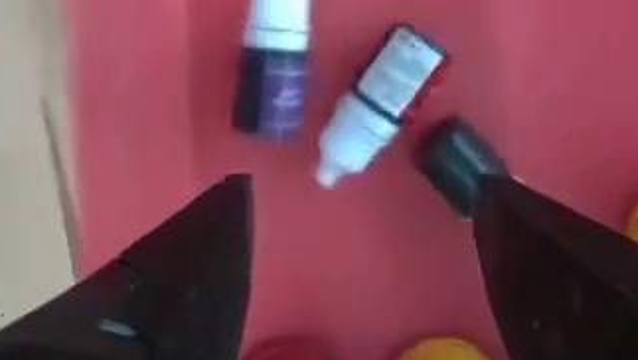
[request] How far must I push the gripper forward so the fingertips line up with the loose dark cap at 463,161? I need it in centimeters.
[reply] 6.8 cm
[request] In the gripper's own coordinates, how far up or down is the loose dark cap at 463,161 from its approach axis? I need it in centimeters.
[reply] down by 2.3 cm
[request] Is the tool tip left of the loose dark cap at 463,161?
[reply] yes
